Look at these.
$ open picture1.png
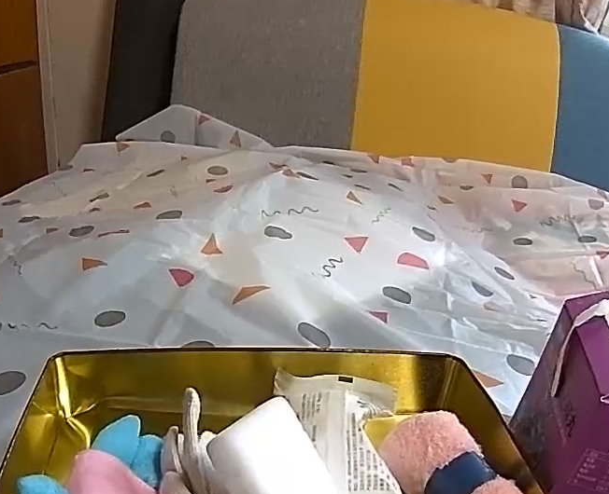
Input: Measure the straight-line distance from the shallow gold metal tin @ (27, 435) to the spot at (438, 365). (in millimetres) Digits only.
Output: 269
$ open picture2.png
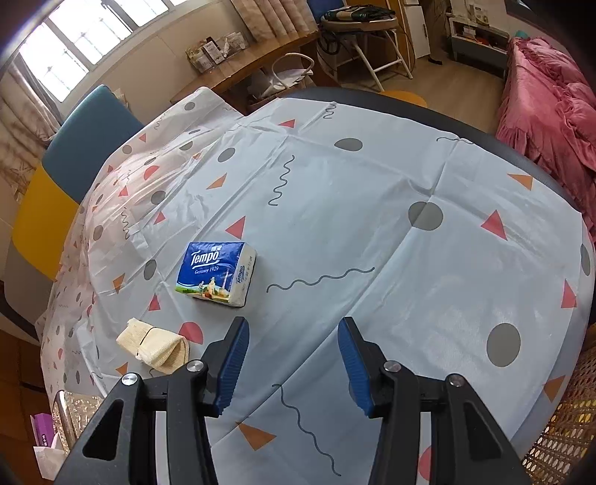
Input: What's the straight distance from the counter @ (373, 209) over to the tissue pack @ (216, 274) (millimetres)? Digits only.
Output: 145
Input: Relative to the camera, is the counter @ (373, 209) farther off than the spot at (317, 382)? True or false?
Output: true
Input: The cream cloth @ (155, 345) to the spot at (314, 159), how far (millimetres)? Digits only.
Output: 260
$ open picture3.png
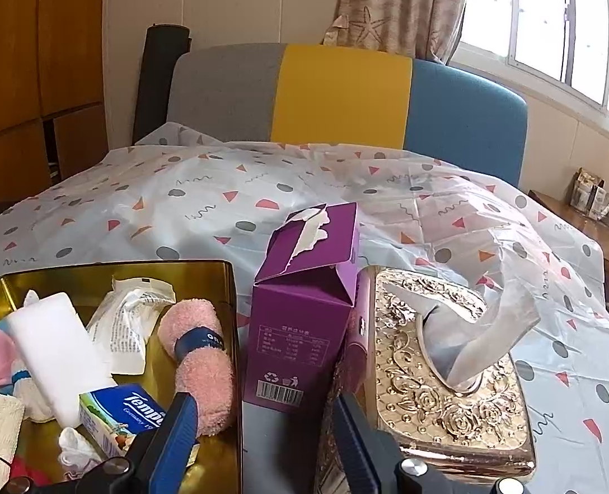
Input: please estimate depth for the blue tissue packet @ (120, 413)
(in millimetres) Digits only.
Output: 176
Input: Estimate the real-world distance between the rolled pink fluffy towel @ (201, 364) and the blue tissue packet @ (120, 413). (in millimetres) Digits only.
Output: 66
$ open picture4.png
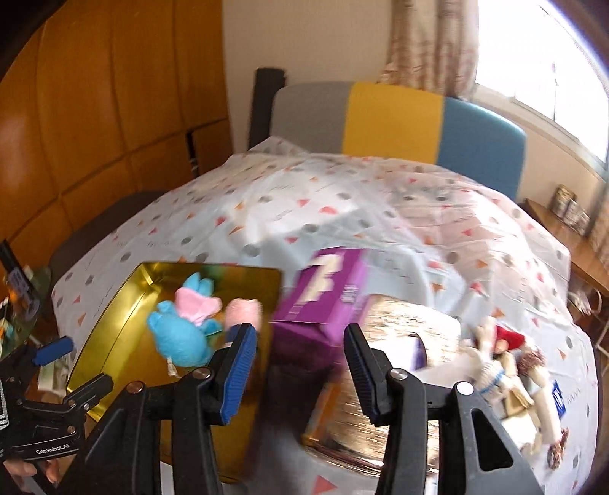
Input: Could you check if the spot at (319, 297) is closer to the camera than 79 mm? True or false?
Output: false
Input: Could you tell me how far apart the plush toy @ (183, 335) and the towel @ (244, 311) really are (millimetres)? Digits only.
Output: 84
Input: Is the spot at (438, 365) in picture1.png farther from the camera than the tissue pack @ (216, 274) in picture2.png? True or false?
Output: true
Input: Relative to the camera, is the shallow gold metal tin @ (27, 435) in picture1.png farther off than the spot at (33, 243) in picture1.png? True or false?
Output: false
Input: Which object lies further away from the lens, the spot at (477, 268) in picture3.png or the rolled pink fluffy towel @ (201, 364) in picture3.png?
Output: spot at (477, 268) in picture3.png
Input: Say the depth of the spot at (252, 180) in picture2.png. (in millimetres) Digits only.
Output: 260
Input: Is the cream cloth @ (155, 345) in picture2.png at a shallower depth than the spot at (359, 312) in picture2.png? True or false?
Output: false
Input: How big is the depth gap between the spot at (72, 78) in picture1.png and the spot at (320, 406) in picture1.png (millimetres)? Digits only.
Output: 1145
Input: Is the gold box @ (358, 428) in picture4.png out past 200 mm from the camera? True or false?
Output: false
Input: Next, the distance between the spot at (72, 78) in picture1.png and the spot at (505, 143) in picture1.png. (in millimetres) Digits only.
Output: 1126
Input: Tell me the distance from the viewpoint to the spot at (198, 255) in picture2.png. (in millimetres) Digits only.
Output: 204
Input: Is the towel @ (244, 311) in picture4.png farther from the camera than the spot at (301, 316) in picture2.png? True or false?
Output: true
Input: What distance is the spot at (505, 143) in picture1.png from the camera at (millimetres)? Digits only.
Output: 1029
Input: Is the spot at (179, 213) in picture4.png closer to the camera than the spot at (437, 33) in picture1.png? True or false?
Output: true
